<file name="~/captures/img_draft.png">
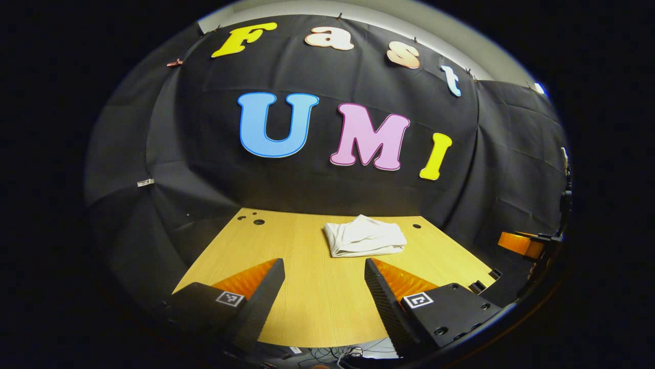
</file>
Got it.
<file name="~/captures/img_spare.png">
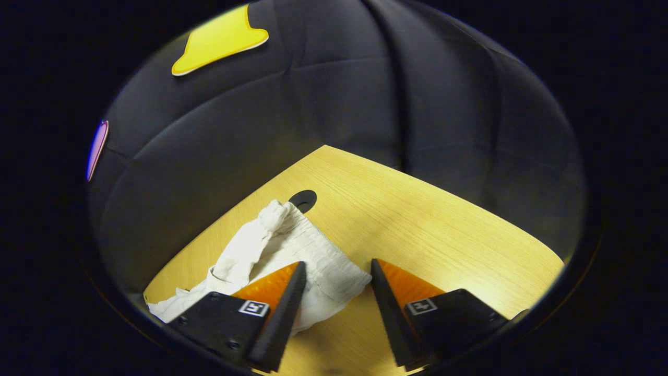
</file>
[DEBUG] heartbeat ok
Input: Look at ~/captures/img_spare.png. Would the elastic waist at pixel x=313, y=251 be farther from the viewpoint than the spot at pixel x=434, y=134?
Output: No.
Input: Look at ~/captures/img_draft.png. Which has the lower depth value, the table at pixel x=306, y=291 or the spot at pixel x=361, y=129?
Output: The table at pixel x=306, y=291.
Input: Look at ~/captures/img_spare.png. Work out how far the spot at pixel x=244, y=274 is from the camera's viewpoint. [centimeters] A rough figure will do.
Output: About 13 centimetres.
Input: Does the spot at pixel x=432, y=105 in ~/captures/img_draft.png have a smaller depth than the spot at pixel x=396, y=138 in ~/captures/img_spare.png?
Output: No.
